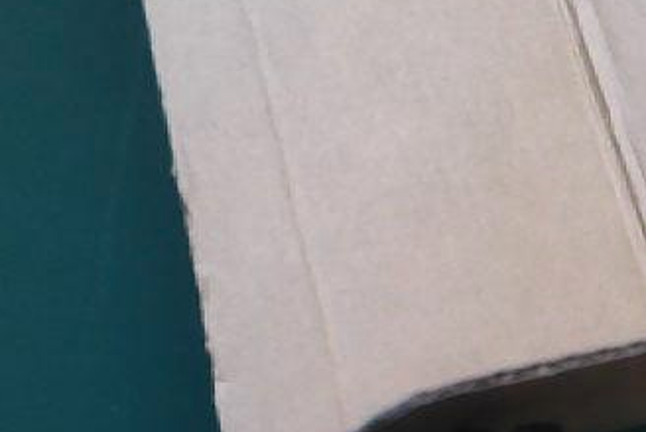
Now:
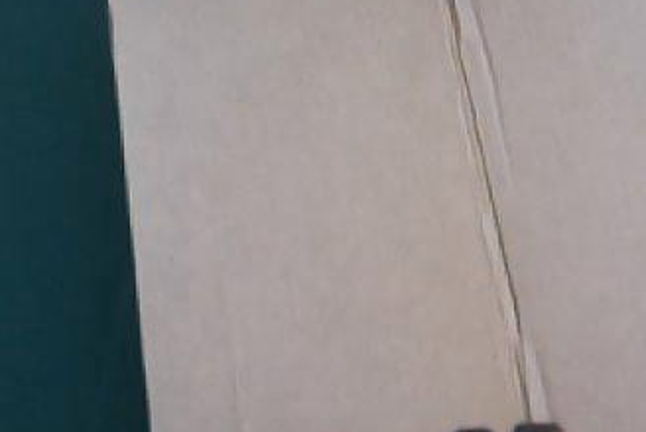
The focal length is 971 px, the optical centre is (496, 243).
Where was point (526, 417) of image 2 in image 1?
[579, 36]
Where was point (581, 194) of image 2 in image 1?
out of view
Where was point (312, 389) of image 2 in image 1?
out of view
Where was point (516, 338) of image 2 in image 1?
out of view
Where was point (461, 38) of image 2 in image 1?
out of view
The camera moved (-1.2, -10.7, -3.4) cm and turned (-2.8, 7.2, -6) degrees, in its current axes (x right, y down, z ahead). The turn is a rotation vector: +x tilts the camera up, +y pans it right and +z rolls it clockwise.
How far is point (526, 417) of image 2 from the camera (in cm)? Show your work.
Same point in image 1: (579, 36)
Lens distortion: small
Without the rotation = (579, 36) rotated by (2.8, -7.2, 6) degrees = (481, -10)
Shift in y = -10 - 417 = -427 px
Pixels from centre = -10 - 243 = -253 px
Depth = (focal length · move down - pixels from centre · move ahead) / shift = (971 · (-10.7) - (-253) · (-3.4)) / (-427) = (-10389.7 - 860.2) / (-427) = -11249.9 / (-427) = 26.3 cm
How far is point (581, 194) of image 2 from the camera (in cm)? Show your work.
Same point in image 1: out of view, so can't triangulate
Depth by eye ≈ 27.7 cm
